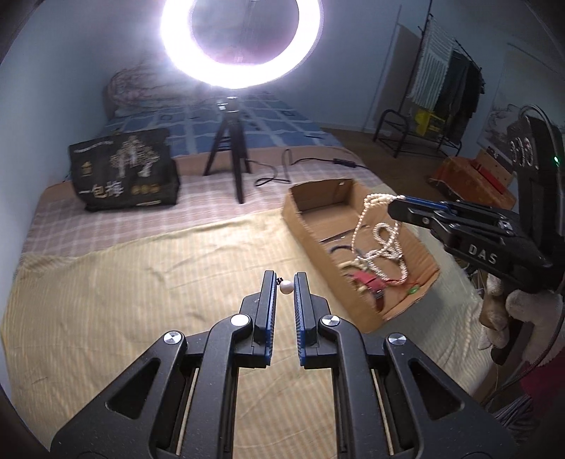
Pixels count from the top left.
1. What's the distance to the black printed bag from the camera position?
12.0 in
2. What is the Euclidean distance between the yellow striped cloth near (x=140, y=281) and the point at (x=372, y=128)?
94.7 in
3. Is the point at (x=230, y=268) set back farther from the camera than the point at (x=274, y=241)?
No
